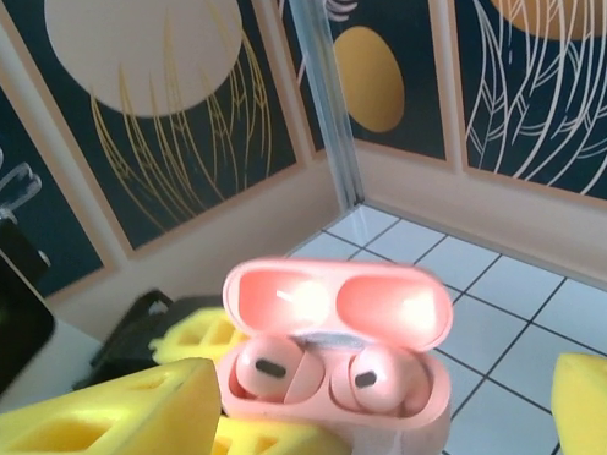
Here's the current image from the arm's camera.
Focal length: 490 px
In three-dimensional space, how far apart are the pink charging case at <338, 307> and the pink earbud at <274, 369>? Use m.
0.021 meters
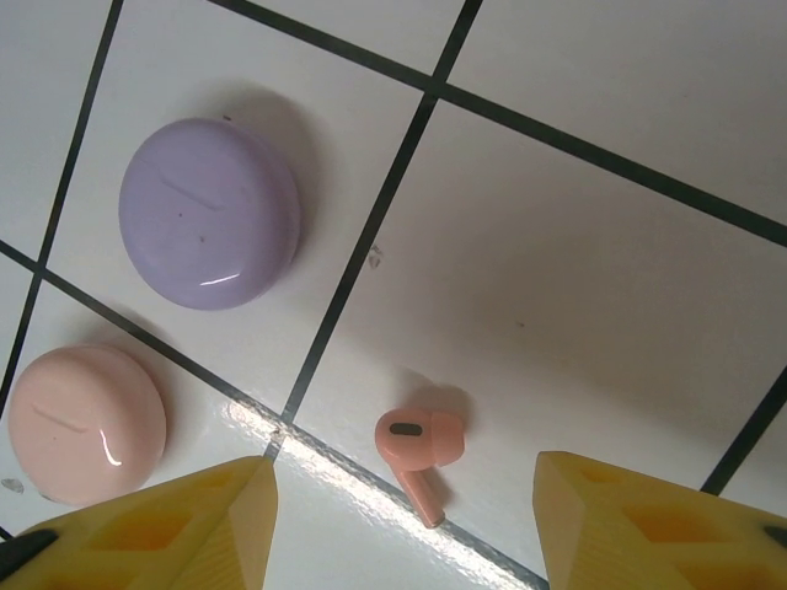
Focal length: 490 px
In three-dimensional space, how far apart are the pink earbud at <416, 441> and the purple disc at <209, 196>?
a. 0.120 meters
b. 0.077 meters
b
